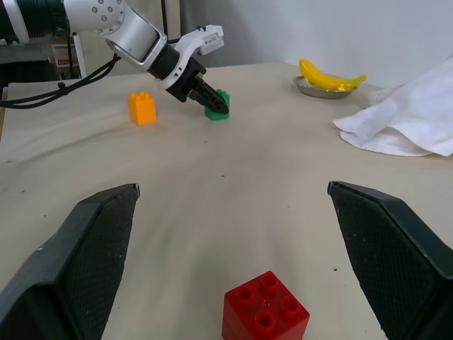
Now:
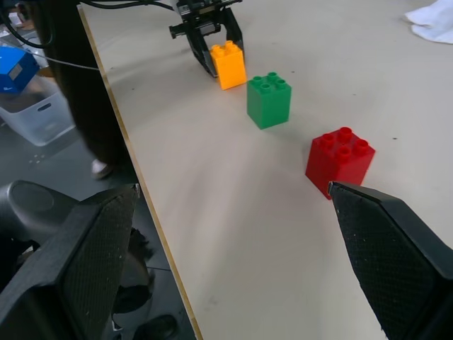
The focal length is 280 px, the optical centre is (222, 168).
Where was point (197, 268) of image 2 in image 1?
out of view
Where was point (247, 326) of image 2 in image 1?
out of view
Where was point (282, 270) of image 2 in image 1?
out of view
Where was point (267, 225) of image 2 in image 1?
out of view
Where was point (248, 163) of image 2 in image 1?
[145, 317]
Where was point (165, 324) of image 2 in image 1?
out of view
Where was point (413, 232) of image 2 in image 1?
on the gripper
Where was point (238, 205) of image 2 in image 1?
out of view
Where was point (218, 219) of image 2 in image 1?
out of view
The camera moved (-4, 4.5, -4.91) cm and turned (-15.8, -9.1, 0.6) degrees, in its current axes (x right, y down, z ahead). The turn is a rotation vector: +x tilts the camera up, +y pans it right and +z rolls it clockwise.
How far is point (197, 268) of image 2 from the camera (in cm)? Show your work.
Match in image 1: out of view, so can't triangulate
Depth by eye ≈ 18.0 cm
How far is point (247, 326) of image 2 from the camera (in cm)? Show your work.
Match in image 1: out of view, so can't triangulate
Depth by eye ≈ 15.4 cm
